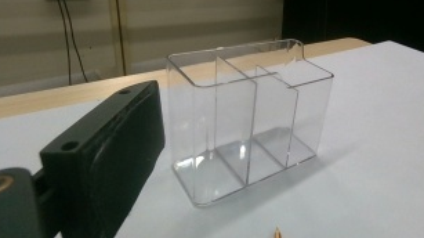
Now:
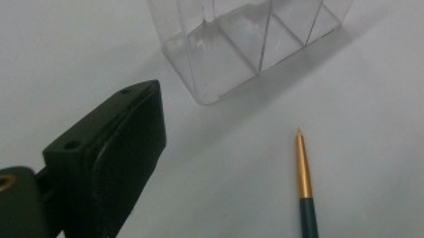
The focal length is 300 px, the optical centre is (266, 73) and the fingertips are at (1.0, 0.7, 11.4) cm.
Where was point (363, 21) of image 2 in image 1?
[334, 153]
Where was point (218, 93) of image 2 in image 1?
[212, 198]
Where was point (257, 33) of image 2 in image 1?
[245, 154]
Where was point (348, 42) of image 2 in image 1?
[323, 167]
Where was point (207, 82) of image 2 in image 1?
[204, 189]
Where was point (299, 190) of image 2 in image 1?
out of view
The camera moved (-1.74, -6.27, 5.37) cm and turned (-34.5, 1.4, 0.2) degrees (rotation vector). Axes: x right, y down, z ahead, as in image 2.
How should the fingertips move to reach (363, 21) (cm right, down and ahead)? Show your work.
In image 1: (334, 153)
Lens distortion: small
With the camera's turn undone = (334, 153) rotated by (34.5, -1.4, -0.2) degrees = (328, -34)
Disparity in y = -34 − 21 = -55 px
Pixels from centre = -34 − 73 = -107 px
Depth = (focal length × move down − pixels from centre × move ahead) / disparity = (300 × (-6.27) − (-107) × 5.37) / (-55) = (-1881 − (-574.59)) / (-55) = -1306.41 / (-55) = 23.8 cm
Right of the camera = (x − centre x) × depth / focal length = (363 − 266) × 23.8 / 300 = 7.7 cm
Down from the camera = (y − centre y) × depth / focal length = (21 − 73) × 23.8 / 300 = -4.1 cm
From the fingertips = (right, down, depth) − fingertips = (7.7, -4.1, 23.8) − (1.0, 0.7, 11.4) = (6.7, -4.8, 12.4) cm
If I closed now, would that point be between the fingertips? no
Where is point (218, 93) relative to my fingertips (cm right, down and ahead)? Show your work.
In image 1: (212, 198)
Lens distortion: small
With the camera's turn undone = (212, 198) rotated by (34.5, -1.4, -0.2) degrees = (208, 10)
Disparity in y = 10 − 93 = -83 px
Pixels from centre = 10 − 73 = -63 px
Depth = (focal length × move down − pixels from centre × move ahead) / disparity = (300 × (-6.27) − (-63) × 5.37) / (-83) = (-1881 − (-338.31)) / (-83) = -1542.69 / (-83) = 18.6 cm
Right of the camera = (x − centre x) × depth / focal length = (218 − 266) × 18.6 / 300 = -3.0 cm
Down from the camera = (y − centre y) × depth / focal length = (93 − 73) × 18.6 / 300 = 1.2 cm
From the fingertips = (right, down, depth) − fingertips = (-3.0, 1.2, 18.6) − (1.0, 0.7, 11.4) = (-4.0, 0.5, 7.2) cm
If I closed now, would that point be between the fingertips? no
